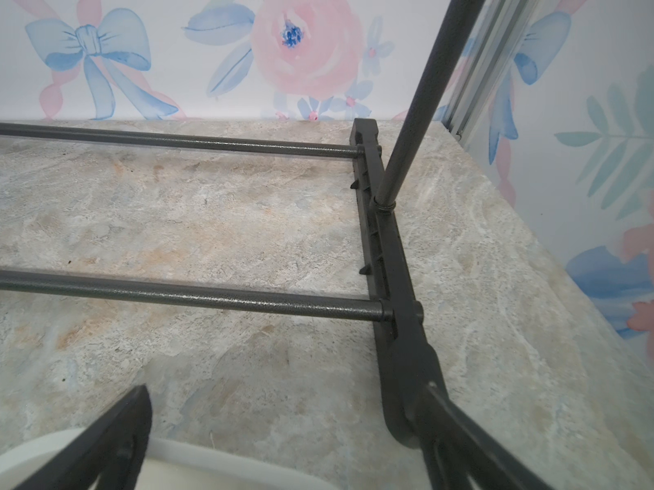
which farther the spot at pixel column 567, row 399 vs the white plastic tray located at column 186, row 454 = the spot at pixel column 567, row 399
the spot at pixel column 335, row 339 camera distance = 190 millimetres
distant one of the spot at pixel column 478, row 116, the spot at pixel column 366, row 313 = the spot at pixel column 478, row 116
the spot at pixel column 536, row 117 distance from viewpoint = 349 millimetres
